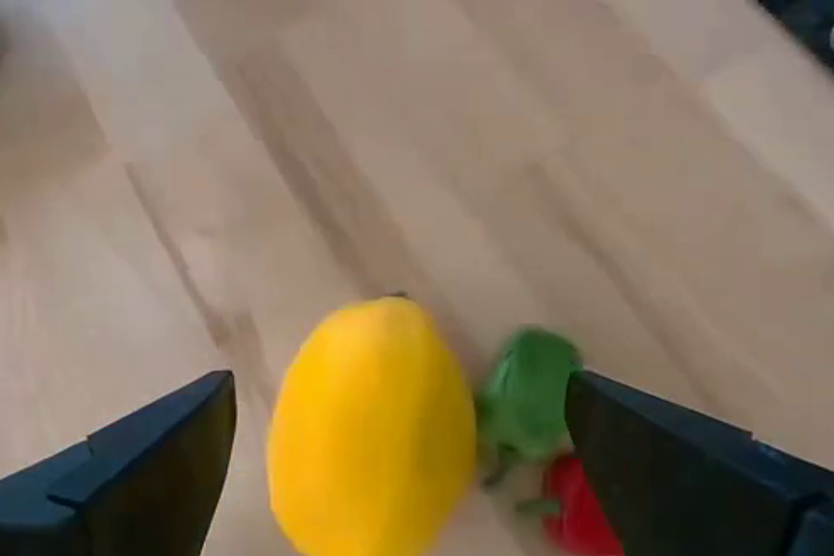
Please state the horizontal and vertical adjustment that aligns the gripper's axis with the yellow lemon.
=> left: 0.3 inches / down: 0.4 inches
